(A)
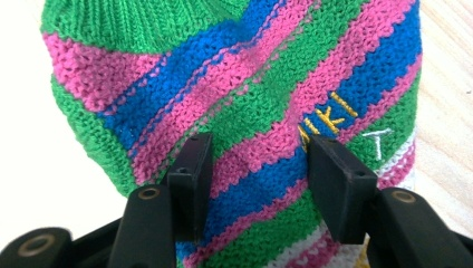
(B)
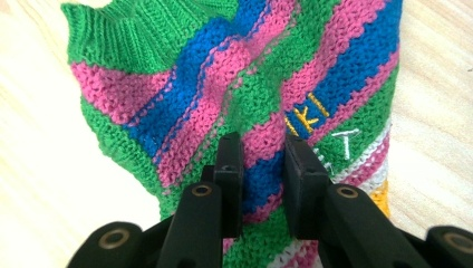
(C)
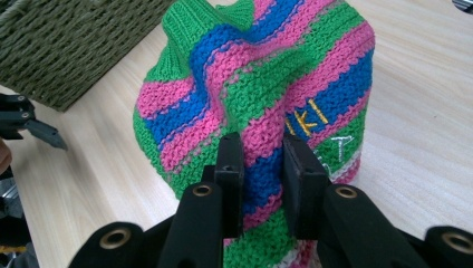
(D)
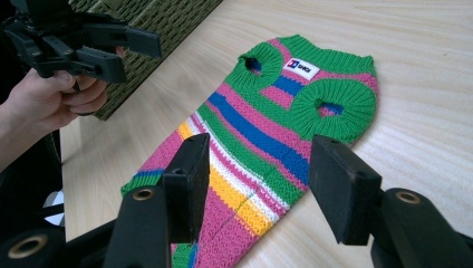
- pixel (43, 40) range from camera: 225 mm
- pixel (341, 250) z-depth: 148 mm
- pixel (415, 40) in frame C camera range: 226 mm
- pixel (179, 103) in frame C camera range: 112 mm
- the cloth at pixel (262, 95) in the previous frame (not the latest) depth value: 87 mm
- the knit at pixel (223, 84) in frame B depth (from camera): 93 mm
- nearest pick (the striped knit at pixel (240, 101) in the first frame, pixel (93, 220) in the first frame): The striped knit at pixel (240, 101) in the first frame
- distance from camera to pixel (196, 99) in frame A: 89 mm
